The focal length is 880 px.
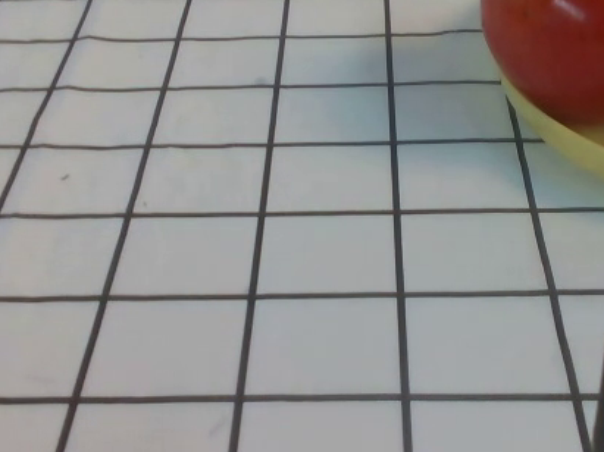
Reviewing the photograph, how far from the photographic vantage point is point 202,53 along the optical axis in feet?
1.320

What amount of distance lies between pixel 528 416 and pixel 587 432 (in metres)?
0.016

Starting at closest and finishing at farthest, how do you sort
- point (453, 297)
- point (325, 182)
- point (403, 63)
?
point (453, 297) → point (325, 182) → point (403, 63)

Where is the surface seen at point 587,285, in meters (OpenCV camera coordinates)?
(0.091, 0.019, 0.281)

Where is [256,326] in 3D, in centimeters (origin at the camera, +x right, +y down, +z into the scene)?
(-1.4, 3.2, 28.3)

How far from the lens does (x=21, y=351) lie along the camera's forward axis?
0.935ft

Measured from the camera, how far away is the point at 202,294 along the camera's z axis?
29.6 cm

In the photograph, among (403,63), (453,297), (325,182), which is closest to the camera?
(453,297)

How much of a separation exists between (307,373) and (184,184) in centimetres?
10.4

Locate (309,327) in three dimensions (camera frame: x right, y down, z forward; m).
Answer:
(0.002, 0.032, 0.281)

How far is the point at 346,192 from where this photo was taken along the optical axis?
0.325 m

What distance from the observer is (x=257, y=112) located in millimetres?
367

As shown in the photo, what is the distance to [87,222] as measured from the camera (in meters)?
0.326

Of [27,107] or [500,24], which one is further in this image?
[27,107]

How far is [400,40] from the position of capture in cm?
39.6

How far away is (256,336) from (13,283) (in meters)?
0.088

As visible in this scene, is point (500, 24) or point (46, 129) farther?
point (46, 129)

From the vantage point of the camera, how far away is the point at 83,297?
0.299 metres

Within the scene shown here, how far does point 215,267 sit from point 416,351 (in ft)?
0.252

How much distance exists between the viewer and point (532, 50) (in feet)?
0.998

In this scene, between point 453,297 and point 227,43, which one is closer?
point 453,297

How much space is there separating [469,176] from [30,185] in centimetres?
16.6

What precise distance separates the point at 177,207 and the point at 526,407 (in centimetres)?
14.6
